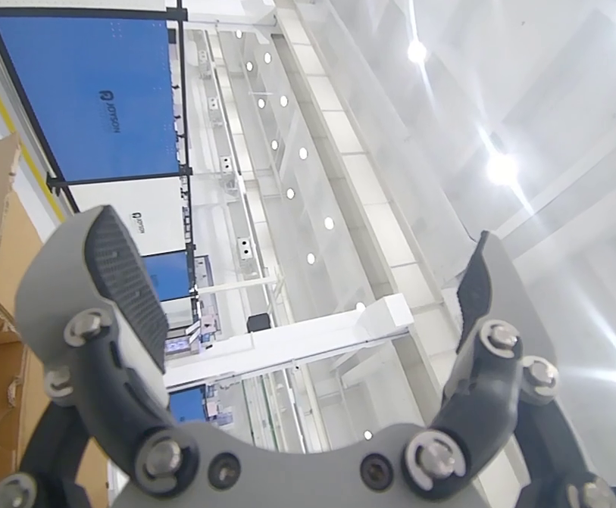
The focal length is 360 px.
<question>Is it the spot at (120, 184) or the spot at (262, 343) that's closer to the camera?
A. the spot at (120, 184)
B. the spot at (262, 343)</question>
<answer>A</answer>
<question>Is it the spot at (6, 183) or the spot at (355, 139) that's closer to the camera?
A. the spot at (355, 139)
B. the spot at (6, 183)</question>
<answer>B</answer>
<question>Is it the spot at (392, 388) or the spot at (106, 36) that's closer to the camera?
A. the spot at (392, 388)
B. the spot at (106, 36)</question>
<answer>B</answer>
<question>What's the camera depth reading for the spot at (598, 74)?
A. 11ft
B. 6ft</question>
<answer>A</answer>
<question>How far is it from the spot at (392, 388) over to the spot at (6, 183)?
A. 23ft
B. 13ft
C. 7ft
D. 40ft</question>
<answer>A</answer>
